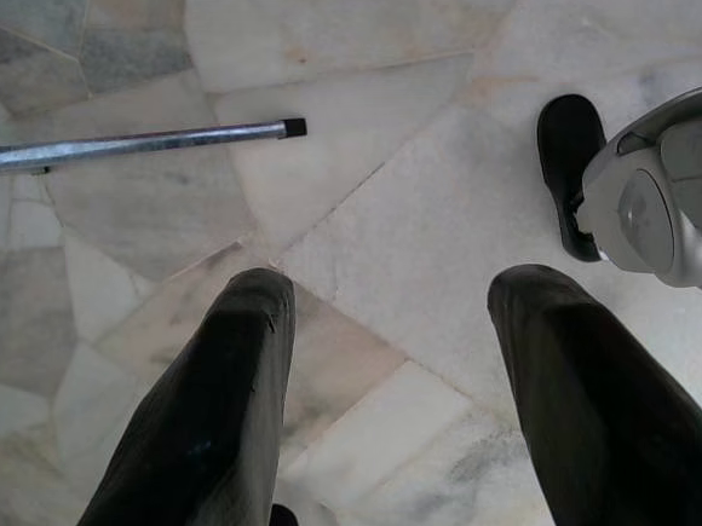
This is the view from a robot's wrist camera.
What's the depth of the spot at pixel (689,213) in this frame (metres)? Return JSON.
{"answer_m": 0.251}
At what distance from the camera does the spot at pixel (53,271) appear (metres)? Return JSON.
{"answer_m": 0.785}
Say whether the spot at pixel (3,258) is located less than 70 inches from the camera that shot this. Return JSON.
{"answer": true}
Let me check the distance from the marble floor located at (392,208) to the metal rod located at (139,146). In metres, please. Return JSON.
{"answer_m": 0.305}
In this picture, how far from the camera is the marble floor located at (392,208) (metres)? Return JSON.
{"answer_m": 0.635}
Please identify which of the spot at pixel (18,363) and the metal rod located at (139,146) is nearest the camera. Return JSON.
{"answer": "metal rod located at (139,146)"}
